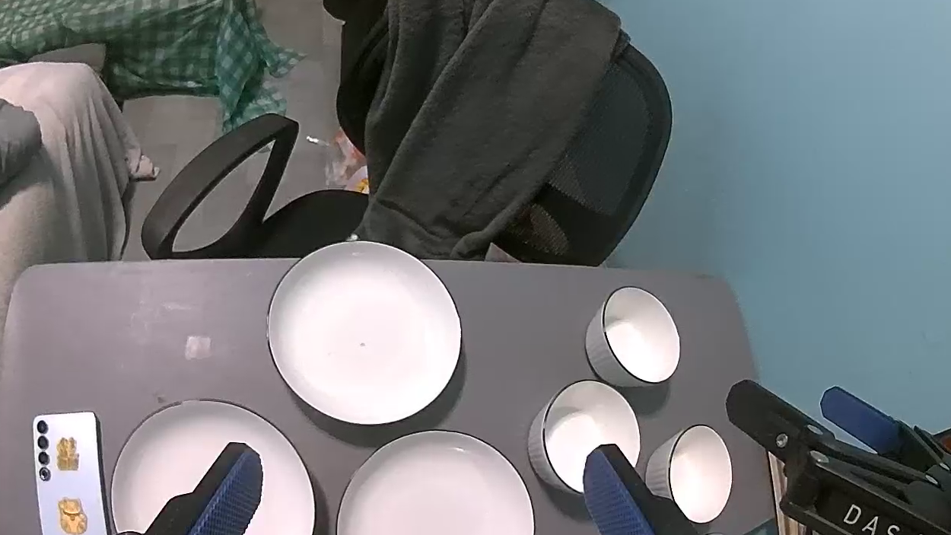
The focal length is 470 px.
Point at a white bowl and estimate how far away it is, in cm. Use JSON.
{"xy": [584, 417], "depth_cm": 44.1}
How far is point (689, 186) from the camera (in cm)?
66.5
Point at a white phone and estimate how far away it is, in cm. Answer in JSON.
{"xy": [73, 527], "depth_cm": 28.2}
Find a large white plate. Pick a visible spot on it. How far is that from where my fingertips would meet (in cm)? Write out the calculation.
Where the fingertips would meet: pixel (419, 441), depth ~ 13.1 cm
Large white plate: pixel (360, 324), depth ~ 41.5 cm
Ahead = object depth - fingertip depth = 41.5 - 13.1 = 28.4 cm
Right of the fingertips ~ -5.3 cm
Down from the fingertips ~ -3.0 cm
Straight-line distance = sqrt(ahead**2 + right**2 + down**2) = sqrt(28.4**2 + (-5.3)**2 + (-3.0)**2) = 29.0 cm
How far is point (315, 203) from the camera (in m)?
0.706
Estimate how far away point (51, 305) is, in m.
0.346
